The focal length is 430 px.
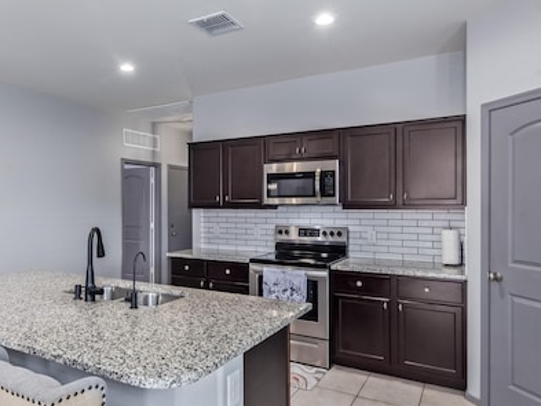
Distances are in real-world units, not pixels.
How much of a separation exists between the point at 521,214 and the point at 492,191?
25 cm

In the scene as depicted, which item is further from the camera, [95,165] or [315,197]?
[95,165]

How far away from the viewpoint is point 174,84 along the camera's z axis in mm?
4506

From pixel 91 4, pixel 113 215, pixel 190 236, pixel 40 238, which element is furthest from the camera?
pixel 190 236

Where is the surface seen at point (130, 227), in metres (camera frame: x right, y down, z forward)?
(-2.21, 0.38, 6.53)

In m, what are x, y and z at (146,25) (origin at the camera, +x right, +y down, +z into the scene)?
(-0.89, -1.27, 2.97)

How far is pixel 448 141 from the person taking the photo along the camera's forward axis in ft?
11.6

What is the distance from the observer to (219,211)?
5.01 meters

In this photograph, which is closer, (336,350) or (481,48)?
(481,48)

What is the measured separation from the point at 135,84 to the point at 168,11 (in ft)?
6.00

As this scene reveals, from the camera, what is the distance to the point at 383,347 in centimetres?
363

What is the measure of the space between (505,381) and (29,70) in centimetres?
457

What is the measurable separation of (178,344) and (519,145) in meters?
2.47

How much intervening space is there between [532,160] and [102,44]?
311 cm

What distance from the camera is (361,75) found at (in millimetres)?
4247

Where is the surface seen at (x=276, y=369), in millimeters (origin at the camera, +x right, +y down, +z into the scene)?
(16, 781, 2065)

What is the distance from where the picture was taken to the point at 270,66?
159 inches

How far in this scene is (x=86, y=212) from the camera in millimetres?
5165

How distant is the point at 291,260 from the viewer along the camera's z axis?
3956 mm

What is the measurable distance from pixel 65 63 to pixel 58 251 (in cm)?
221

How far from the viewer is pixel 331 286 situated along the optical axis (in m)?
3.78

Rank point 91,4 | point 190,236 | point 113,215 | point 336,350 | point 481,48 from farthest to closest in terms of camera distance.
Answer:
1. point 190,236
2. point 113,215
3. point 336,350
4. point 481,48
5. point 91,4

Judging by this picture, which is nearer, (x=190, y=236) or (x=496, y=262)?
(x=496, y=262)
